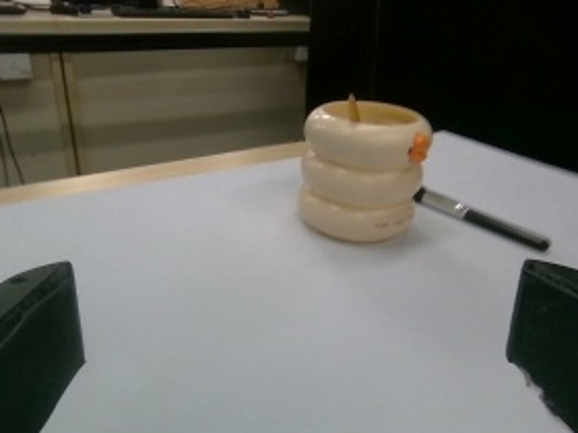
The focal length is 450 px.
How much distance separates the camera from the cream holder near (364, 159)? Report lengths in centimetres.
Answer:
That's 33.6 cm.
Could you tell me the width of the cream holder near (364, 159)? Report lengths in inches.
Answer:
3.8 in, roughly.
